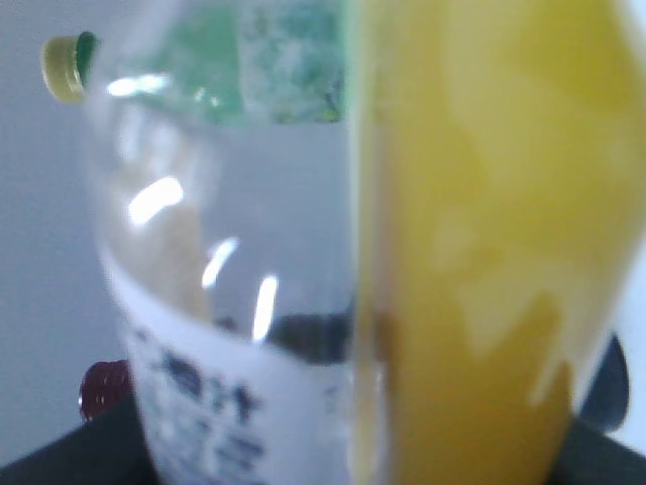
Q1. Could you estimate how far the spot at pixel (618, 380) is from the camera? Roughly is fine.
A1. 8 in

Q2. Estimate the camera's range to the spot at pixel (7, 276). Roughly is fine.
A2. 12 in

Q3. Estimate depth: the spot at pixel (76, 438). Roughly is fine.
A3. 3 in

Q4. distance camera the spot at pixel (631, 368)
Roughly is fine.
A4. 8 in

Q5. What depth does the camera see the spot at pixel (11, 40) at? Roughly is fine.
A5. 12 in

